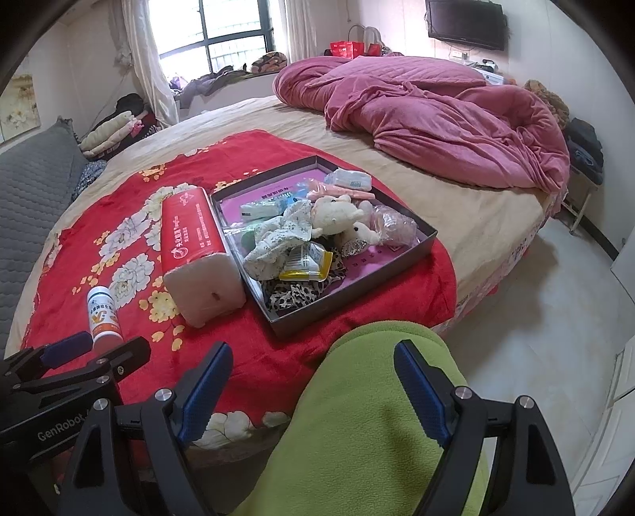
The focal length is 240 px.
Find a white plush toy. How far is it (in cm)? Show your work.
Position in the image: (337, 214)
Edge pixels: (311, 219), (360, 209)
Size in the image = sqrt((360 - 311)**2 + (219 - 209)**2) = 50 px
Real size ~ 5.4 cm
Depth = focal length * real size / size in the image = 240 * 5.4 / 50 = 25.9 cm
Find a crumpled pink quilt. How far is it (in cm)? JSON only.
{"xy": [417, 118], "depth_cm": 41.1}
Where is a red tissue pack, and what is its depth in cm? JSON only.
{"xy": [195, 234], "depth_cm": 23.5}
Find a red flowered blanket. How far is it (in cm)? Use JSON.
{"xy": [277, 357], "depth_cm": 22.4}
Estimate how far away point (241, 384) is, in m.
0.215
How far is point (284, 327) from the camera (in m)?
0.226
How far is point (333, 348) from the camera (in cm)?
22.9
